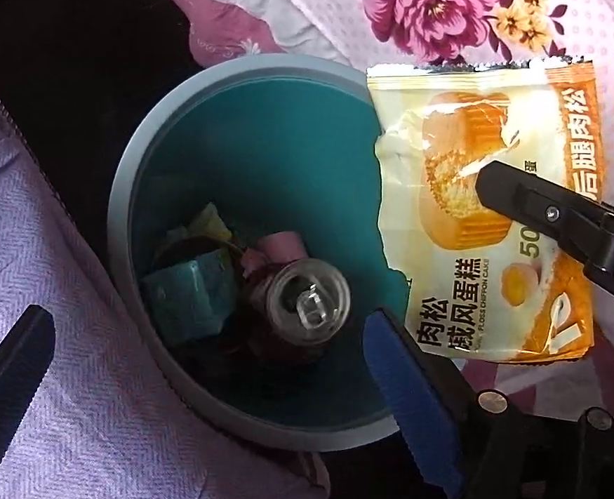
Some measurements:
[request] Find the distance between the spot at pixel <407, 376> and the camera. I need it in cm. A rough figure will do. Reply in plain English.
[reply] Measured from the camera, the spot at pixel <407, 376> is 10 cm away.
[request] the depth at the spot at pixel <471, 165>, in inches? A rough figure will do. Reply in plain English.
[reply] Relative to the camera, the spot at pixel <471, 165> sits at a depth of 7 in.
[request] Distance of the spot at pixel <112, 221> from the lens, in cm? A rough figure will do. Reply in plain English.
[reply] The z-distance from the camera to the spot at pixel <112, 221> is 19 cm.
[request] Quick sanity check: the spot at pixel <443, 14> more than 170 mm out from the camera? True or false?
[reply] True
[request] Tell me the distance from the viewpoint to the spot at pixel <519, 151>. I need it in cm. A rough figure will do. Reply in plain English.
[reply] Relative to the camera, the spot at pixel <519, 151> sits at a depth of 16 cm.
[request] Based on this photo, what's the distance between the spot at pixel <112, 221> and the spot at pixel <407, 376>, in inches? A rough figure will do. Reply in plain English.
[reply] The vector from the spot at pixel <112, 221> to the spot at pixel <407, 376> has a length of 6 in.
